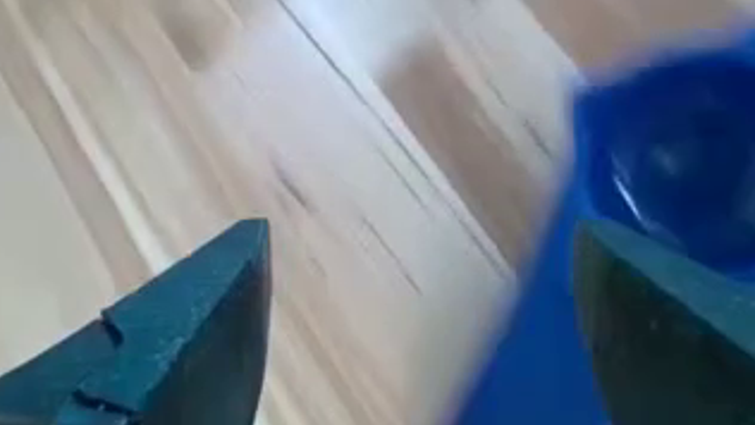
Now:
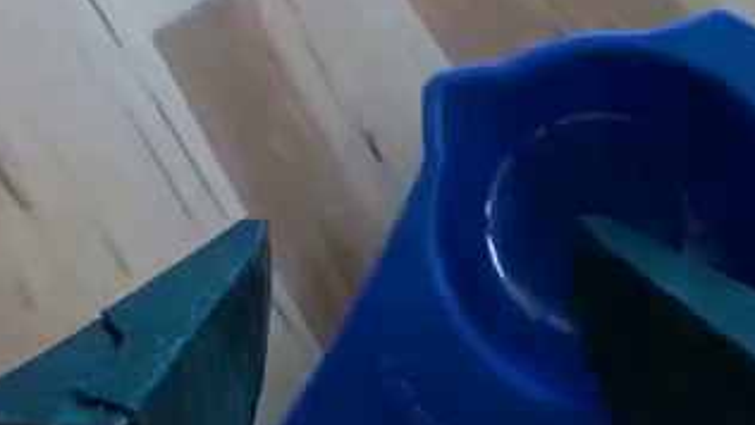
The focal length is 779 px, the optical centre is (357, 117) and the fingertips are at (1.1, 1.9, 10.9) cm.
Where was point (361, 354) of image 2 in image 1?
[549, 297]
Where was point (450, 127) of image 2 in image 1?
[590, 129]
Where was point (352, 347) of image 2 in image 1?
[540, 292]
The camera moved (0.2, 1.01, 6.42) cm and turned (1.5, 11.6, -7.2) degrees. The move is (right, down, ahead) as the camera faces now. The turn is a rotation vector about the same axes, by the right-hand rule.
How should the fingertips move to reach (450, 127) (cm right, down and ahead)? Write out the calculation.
Match in image 1: (590, 129)
Lens distortion: small
Corrected for the turn = (590, 129) rotated by (-1.5, -11.6, 7.2) degrees = (422, 167)
Shift in y = 167 − 127 = 40 px
Pixels from centre = 167 − 117 = 50 px
Depth = (focal length × move down − pixels from centre × move ahead) ÷ shift = (779 × 1.01 − 50 × 6.42) ÷ 40 = (786.79 − 321) ÷ 40 = 465.79 ÷ 40 = 11.6 cm
Right of the camera = (x − centre x) × depth ÷ focal length = (450 − 357) × 11.6 ÷ 779 = 1.4 cm
Down from the camera = (y − centre y) × depth ÷ focal length = (127 − 117) × 11.6 ÷ 779 = 0.1 cm
Offset = (right, down, depth) − fingertips = (1.4, 0.1, 11.6) − (1.1, 1.9, 10.9) = (0.3, -1.8, 0.7) cm
Is that point where the fingertips would close? maybe
